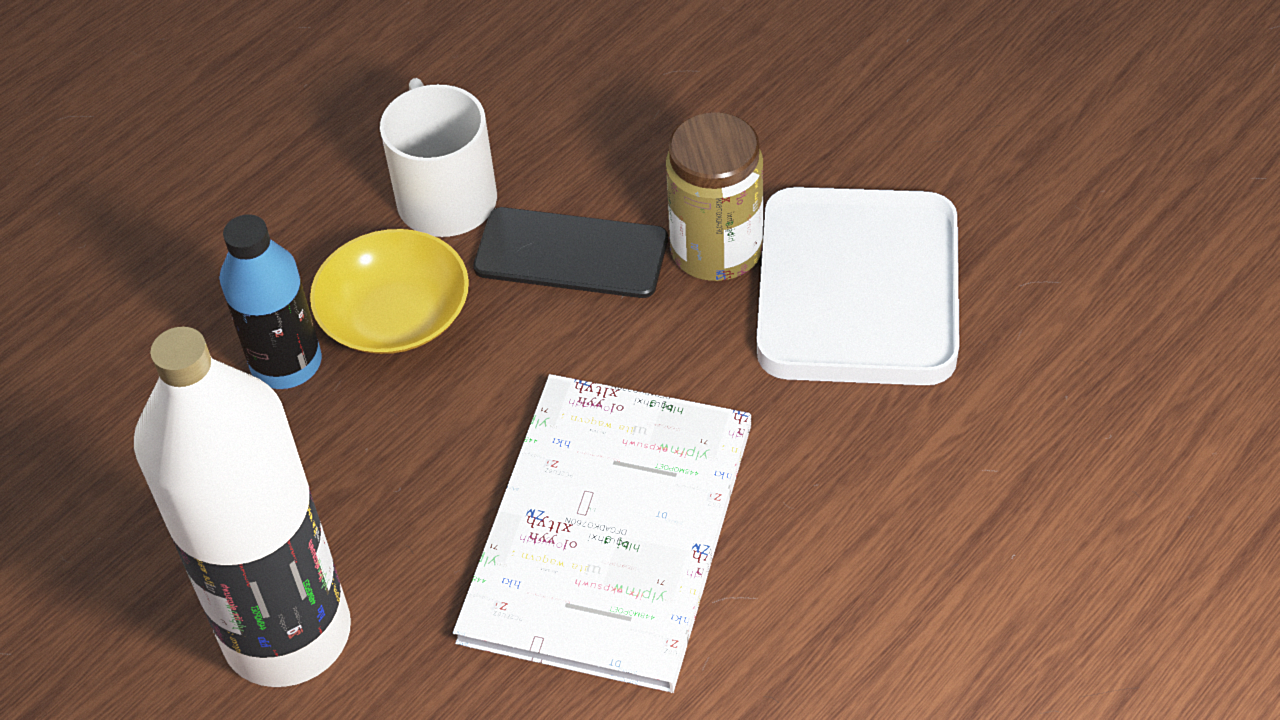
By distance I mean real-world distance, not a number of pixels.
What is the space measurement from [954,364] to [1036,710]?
0.902 feet

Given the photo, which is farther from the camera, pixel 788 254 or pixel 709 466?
pixel 788 254

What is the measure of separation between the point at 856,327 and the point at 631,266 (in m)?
0.178

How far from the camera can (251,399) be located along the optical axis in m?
1.116

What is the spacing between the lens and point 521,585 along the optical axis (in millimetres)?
1316

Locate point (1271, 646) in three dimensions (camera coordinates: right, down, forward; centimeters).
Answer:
(41.3, 18.7, 127.9)

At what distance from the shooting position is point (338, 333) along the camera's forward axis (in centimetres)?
145.2

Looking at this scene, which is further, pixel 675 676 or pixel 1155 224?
pixel 1155 224

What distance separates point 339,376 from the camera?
144.9 centimetres

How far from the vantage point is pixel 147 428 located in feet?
3.645

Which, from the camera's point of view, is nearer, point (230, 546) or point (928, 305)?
point (230, 546)

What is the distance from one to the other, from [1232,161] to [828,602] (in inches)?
20.30

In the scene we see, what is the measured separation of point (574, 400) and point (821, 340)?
190mm

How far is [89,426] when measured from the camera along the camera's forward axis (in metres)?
1.432

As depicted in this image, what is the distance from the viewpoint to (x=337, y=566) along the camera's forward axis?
1.349 metres

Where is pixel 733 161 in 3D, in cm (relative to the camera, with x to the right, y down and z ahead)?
(6.7, -14.2, 140.0)

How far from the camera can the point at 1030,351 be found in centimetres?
143.4

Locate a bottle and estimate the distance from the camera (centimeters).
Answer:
(268,305), 136.9 centimeters
